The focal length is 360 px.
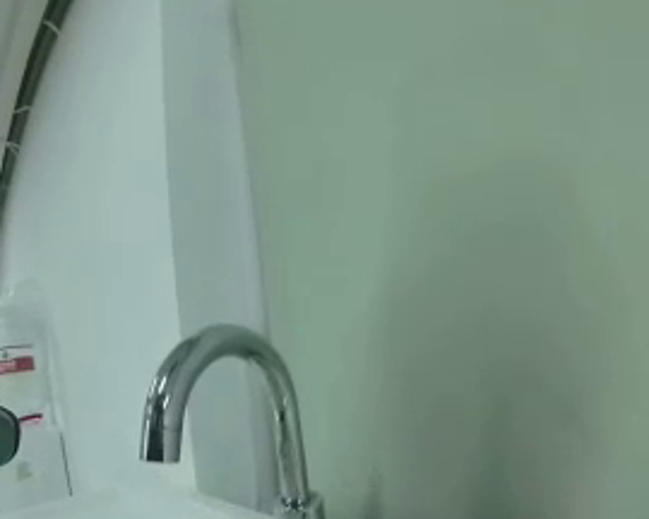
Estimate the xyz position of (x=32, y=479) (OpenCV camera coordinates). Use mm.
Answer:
(-997, 710, 828)

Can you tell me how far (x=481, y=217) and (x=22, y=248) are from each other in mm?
2134

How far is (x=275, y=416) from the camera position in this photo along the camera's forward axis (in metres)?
0.263

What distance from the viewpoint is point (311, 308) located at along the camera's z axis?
54.8cm

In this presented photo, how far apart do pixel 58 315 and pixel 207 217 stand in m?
0.820

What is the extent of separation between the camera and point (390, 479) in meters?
0.420

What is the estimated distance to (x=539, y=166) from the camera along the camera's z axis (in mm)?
390

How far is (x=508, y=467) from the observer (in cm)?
34.4

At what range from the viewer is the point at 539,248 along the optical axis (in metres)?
0.378

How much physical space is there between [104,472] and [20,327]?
2.394ft

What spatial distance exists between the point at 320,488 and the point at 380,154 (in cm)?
48.2

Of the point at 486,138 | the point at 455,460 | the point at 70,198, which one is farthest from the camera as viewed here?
the point at 70,198

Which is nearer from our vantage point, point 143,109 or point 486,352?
point 486,352

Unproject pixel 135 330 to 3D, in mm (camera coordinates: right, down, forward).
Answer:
(-333, 114, 581)

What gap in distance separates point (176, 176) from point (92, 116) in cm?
54.9

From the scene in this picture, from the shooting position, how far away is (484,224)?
1.369ft

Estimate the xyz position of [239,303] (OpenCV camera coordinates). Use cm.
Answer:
(-13.6, 6.9, 57.8)

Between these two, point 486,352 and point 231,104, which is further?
point 231,104

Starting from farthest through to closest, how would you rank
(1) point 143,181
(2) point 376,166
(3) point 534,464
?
(1) point 143,181 → (2) point 376,166 → (3) point 534,464

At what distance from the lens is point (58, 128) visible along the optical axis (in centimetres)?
116.2

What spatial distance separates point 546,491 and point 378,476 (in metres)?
0.209

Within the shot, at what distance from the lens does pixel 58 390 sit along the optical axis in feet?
3.252

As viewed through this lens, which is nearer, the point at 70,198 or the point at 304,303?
the point at 304,303
